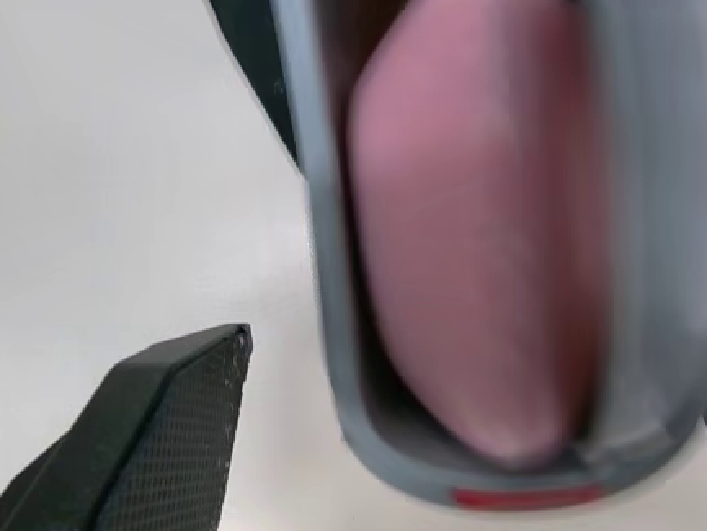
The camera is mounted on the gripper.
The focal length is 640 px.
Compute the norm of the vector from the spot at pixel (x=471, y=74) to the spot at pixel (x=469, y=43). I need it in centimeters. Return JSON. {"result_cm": 0.4}
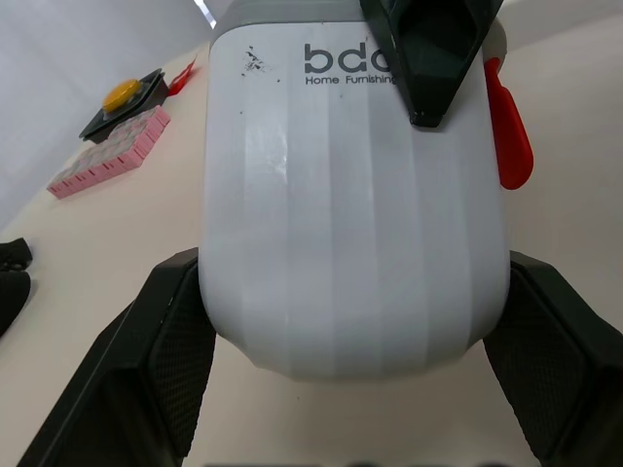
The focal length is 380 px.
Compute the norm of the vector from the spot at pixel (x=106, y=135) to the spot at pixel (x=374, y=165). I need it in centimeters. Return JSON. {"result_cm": 61.3}
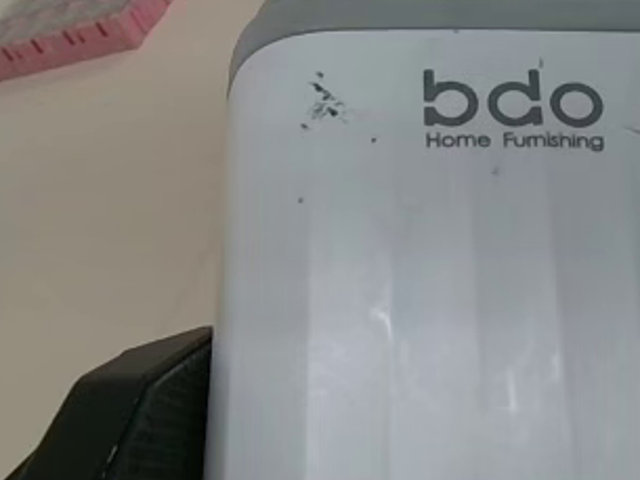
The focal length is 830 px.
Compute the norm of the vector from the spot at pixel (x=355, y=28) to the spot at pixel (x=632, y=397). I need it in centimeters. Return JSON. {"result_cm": 5.2}
